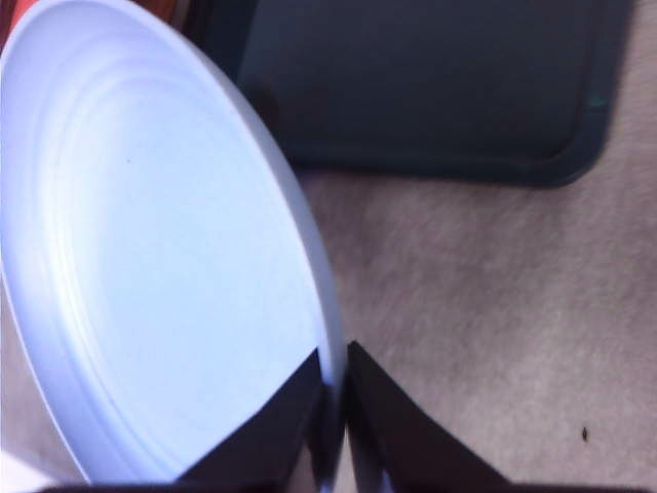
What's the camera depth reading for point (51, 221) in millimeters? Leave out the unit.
211
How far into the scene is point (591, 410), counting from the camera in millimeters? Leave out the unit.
194
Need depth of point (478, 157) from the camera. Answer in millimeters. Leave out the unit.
226
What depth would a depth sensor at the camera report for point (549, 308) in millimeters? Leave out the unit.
207
